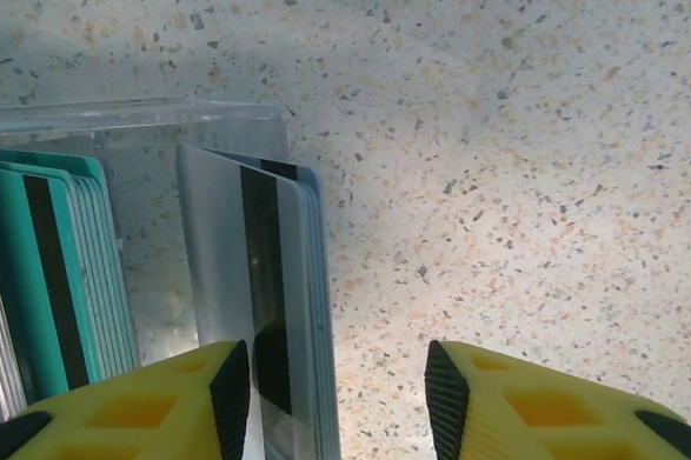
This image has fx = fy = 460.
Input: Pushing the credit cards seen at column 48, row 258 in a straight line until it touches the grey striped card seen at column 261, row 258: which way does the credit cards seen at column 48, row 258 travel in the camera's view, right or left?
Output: right
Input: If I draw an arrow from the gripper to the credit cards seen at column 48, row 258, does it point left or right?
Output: left
